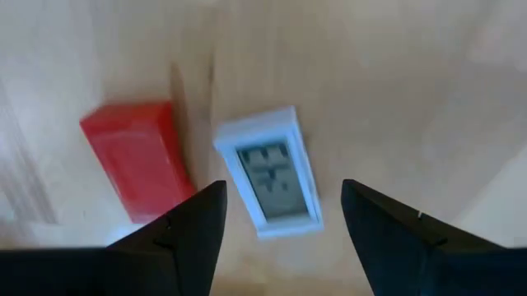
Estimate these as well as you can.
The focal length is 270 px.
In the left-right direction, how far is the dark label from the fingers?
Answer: 0.6cm left
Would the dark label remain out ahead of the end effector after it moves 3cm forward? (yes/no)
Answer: no
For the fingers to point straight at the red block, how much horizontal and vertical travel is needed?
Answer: 6.5cm left, then 1.0cm up
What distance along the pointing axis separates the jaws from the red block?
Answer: about 0.9cm
